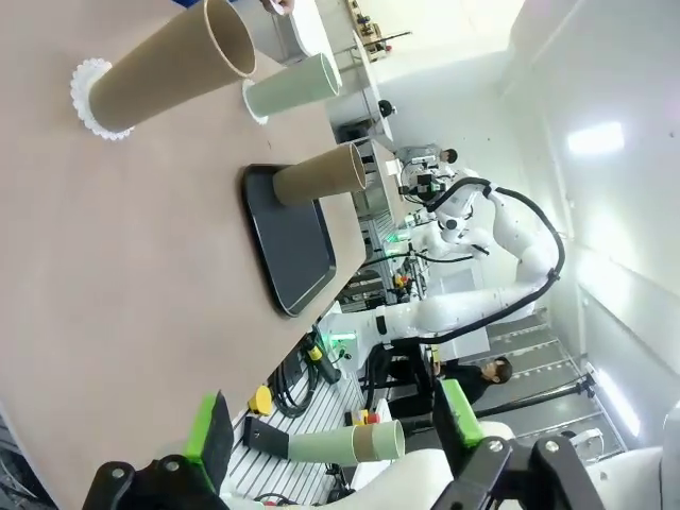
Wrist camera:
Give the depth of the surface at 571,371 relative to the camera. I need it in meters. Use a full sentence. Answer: The surface at 571,371 has a depth from the camera of 4.013 m.
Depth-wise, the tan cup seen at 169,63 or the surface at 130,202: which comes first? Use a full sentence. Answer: Of the two, the tan cup seen at 169,63 and the surface at 130,202, the one nearest the camera is the tan cup seen at 169,63.
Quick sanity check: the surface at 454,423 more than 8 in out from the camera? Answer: no
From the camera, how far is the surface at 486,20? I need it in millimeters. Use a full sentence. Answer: The surface at 486,20 lies at roughly 3984 mm from the camera.
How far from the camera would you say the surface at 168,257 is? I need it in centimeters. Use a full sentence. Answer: The distance between the lens and the surface at 168,257 is 38.8 cm.
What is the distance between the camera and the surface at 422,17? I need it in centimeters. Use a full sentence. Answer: The surface at 422,17 has a depth from the camera of 408.9 cm.
